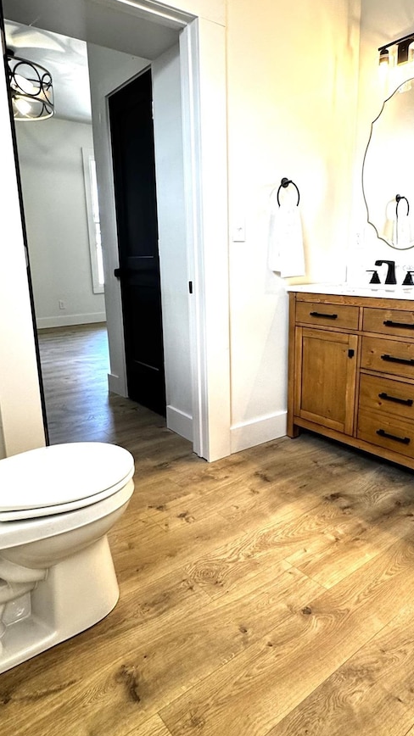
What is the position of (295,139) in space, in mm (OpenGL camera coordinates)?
(459, 1180, -2186)

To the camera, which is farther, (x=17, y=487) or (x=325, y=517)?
(x=325, y=517)

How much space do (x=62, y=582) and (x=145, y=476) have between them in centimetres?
91

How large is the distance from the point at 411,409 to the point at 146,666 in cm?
139

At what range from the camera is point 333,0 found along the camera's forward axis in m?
2.18

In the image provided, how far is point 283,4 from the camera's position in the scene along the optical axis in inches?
78.6

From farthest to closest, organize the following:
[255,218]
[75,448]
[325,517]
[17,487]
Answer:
[255,218], [325,517], [75,448], [17,487]

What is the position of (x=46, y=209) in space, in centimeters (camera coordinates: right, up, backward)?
(-228, 227, -625)

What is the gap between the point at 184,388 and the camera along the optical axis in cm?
244

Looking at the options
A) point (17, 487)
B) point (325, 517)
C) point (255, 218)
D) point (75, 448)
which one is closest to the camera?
point (17, 487)

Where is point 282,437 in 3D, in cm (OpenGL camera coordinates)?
(44, -40, -249)

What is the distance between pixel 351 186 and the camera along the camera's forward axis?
8.25 ft

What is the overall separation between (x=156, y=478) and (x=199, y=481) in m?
0.21

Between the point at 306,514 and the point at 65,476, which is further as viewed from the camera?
the point at 306,514

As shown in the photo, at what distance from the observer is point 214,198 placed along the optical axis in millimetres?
1936

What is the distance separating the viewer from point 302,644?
1.16 metres

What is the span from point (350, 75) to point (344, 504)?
2.30 metres

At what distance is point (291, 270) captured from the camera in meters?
2.18

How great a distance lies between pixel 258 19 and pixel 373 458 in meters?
2.17

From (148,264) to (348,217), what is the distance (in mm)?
1246

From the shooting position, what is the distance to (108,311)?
3211mm

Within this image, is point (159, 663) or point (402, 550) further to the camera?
point (402, 550)

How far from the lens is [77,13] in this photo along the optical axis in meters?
1.67
